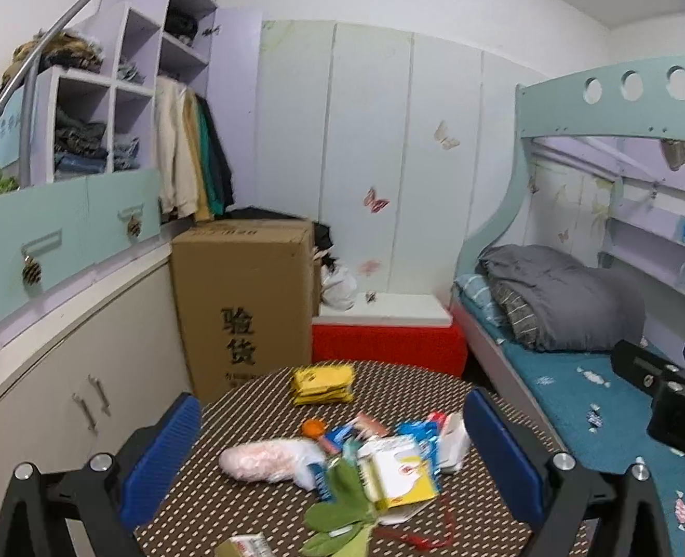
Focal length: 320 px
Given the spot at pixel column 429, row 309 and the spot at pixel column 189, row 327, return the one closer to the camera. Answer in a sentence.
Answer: Between the spot at pixel column 429, row 309 and the spot at pixel column 189, row 327, the lens is nearest to the spot at pixel column 189, row 327.
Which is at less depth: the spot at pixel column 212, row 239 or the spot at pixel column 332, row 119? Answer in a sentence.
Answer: In the comparison between the spot at pixel column 212, row 239 and the spot at pixel column 332, row 119, the closer to the camera is the spot at pixel column 212, row 239.
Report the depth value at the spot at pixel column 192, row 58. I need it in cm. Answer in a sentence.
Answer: By my estimate, the spot at pixel column 192, row 58 is 108.8 cm from the camera.
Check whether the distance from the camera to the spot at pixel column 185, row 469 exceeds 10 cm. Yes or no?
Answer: yes
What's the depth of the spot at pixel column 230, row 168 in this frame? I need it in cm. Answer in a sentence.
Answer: The camera sees the spot at pixel column 230, row 168 at a depth of 142.4 cm.
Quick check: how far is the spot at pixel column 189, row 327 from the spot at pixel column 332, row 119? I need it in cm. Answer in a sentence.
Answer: In the real scene, the spot at pixel column 189, row 327 and the spot at pixel column 332, row 119 are separated by 116.2 cm, point to point.
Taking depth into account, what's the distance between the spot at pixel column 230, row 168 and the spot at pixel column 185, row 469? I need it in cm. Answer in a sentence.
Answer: The spot at pixel column 230, row 168 and the spot at pixel column 185, row 469 sit about 140.3 cm from each other.
